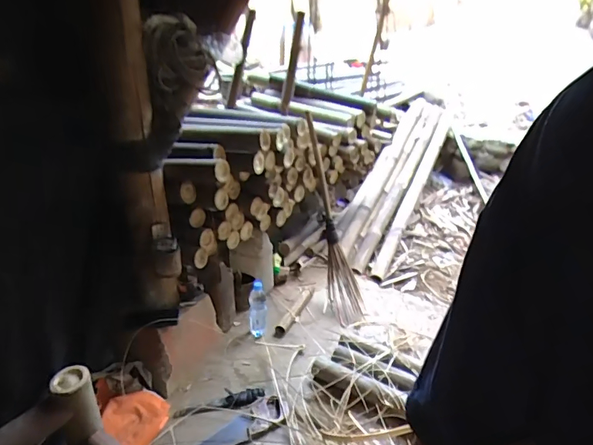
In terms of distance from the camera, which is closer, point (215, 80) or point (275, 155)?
point (215, 80)

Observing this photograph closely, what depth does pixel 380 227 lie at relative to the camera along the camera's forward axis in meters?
2.194

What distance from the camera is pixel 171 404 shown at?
138.3 centimetres

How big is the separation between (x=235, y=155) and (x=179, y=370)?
716 millimetres

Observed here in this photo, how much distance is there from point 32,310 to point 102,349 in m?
0.242

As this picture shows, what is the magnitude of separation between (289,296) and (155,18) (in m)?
1.154

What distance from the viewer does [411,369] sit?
4.767ft

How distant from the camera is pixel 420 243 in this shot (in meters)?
2.274

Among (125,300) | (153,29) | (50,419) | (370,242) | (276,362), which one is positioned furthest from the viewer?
(370,242)

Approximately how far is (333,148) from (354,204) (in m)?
0.464

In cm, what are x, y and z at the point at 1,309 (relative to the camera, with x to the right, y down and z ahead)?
(-80.4, 23.8, 122.5)

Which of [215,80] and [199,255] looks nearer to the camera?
[215,80]

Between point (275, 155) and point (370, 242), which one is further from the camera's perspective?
point (370, 242)

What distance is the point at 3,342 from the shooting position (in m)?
1.238

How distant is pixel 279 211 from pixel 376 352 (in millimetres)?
625

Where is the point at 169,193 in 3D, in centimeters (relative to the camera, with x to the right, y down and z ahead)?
(-39.5, -9.0, 140.1)

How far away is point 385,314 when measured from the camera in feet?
5.952

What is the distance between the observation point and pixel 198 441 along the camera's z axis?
1289 millimetres

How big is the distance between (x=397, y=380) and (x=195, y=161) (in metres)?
0.927

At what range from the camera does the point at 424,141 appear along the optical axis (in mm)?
2474

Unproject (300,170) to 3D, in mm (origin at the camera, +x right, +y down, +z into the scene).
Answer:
(16, -194, 1681)

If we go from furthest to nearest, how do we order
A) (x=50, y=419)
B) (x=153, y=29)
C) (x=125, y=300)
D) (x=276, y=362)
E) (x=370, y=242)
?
1. (x=370, y=242)
2. (x=276, y=362)
3. (x=125, y=300)
4. (x=153, y=29)
5. (x=50, y=419)

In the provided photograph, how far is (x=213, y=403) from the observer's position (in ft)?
4.671
